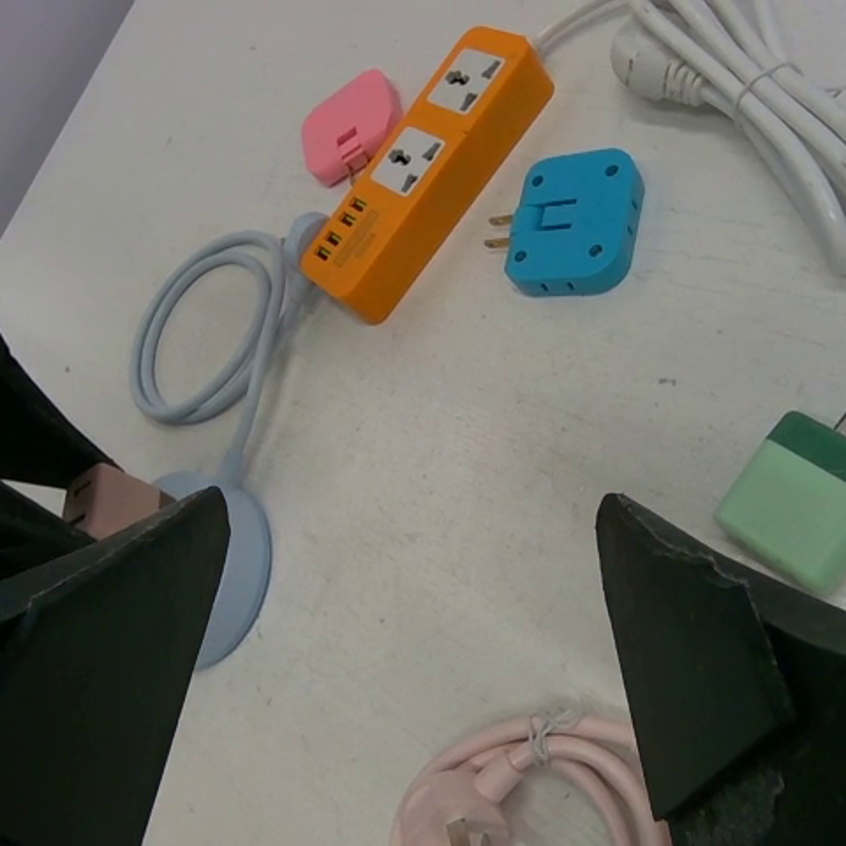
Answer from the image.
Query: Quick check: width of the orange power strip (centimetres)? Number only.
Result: 5.6
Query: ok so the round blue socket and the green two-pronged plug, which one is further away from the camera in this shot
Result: round blue socket
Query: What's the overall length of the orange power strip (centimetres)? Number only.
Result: 15.6
